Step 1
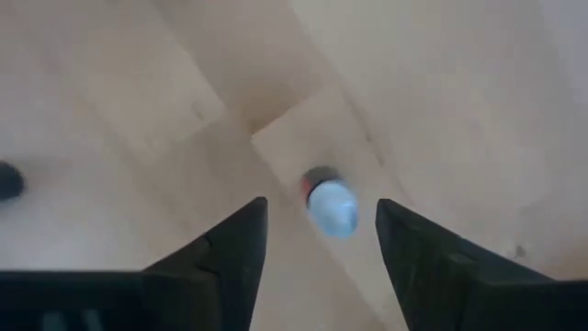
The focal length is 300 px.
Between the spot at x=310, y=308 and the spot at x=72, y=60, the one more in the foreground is the spot at x=72, y=60.
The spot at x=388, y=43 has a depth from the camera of 4.9 in.
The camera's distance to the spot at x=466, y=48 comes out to 5.0 in.
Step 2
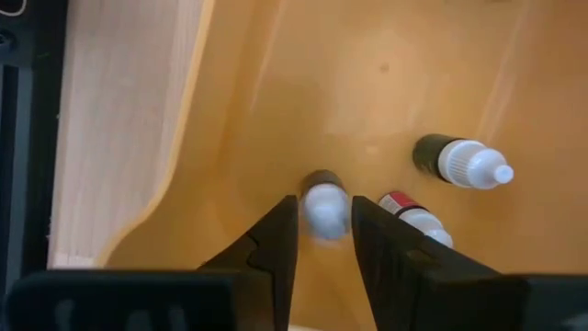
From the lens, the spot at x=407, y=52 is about 5.1 in away.
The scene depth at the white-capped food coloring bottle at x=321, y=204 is 4.0 in.
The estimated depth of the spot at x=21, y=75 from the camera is 4.9 in.
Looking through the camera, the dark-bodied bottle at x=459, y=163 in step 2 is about 4.1 in away.
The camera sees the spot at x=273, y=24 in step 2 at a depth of 5.0 in.
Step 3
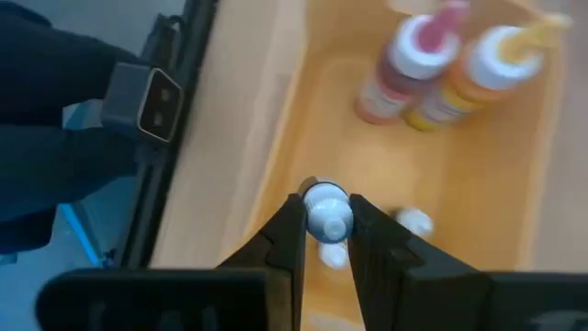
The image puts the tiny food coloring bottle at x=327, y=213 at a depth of 3.6 in.
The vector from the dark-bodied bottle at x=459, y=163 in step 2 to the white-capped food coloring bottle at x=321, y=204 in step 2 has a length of 2.0 in.
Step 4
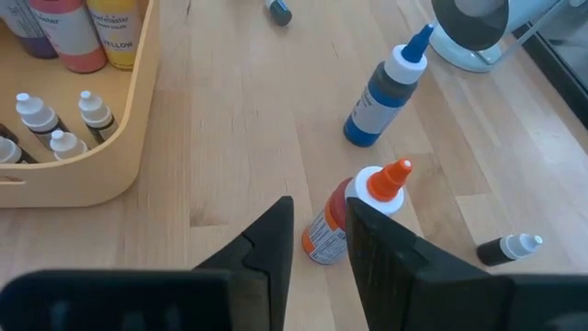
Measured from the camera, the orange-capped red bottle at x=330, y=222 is 6.8 in away.
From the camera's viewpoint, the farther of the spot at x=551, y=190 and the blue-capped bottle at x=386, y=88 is the spot at x=551, y=190.
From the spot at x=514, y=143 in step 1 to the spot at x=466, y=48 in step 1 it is 1.9 in.
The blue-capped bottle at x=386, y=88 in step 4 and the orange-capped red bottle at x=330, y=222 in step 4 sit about 4.5 in from each other.
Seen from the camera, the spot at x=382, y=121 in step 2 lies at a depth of 5.3 in.
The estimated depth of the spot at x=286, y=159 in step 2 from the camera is 5.4 in.
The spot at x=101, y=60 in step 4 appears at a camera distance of 10.0 in.
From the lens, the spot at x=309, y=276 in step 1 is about 5.5 in away.
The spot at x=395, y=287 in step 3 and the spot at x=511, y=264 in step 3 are 5.4 in apart.
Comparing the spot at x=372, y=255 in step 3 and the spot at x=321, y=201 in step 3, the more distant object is the spot at x=321, y=201 in step 3.
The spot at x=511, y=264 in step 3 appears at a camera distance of 6.2 in.
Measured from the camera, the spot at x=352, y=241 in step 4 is 3.7 in away.
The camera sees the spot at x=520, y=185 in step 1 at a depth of 5.5 in.
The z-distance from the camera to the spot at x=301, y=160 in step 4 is 10.2 in.
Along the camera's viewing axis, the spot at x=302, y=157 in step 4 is 10.3 in out.
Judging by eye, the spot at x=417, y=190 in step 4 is 10.6 in from the camera.
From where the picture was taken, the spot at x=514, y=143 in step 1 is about 5.3 in away.
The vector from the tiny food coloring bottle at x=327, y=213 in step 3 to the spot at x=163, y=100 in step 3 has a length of 6.1 in.
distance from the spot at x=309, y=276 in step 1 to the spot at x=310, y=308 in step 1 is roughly 0.7 in
